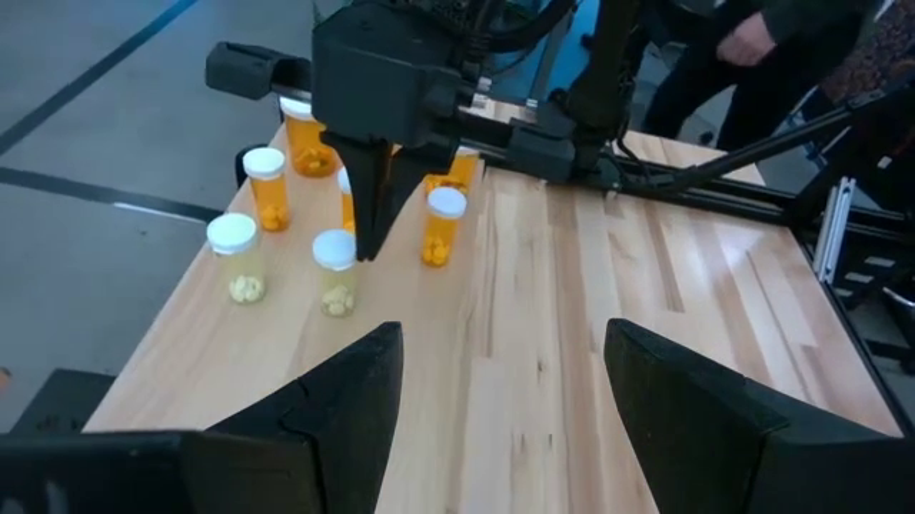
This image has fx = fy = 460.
### In image terms, is the yellowish bottle seen at (446, 200) left of the end effector?
Options: Yes | No
Yes

### From the fingertips, how far forward (along the gripper axis) is the yellowish bottle seen at (446, 200)?
Options: 217 millimeters | 308 millimeters | 153 millimeters
217 millimeters

